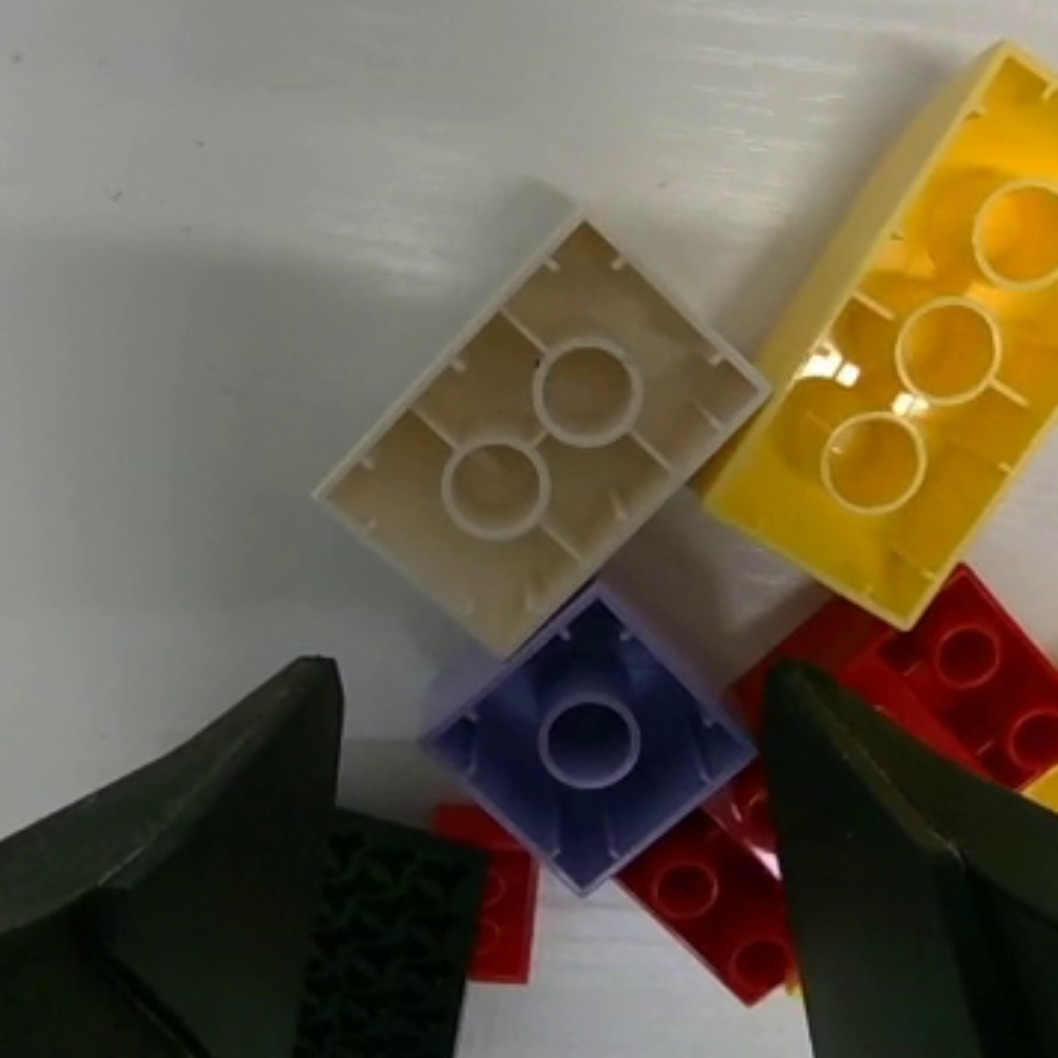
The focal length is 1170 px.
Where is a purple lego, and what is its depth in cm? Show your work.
Location: (585, 742)
Opposite edges: (505, 821), (669, 658)
Apparent size = √((669 - 505)² + (821 - 658)²) = 231 px
Actual size ≈ 3.0 cm
Depth = focal length · actual size / apparent size = 1170 · 3.0 / 231 = 15.2 cm
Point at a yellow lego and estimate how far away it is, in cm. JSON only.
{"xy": [985, 262], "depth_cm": 13.8}
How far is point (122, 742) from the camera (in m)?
0.170
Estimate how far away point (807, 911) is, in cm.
12.1
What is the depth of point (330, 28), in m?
0.147
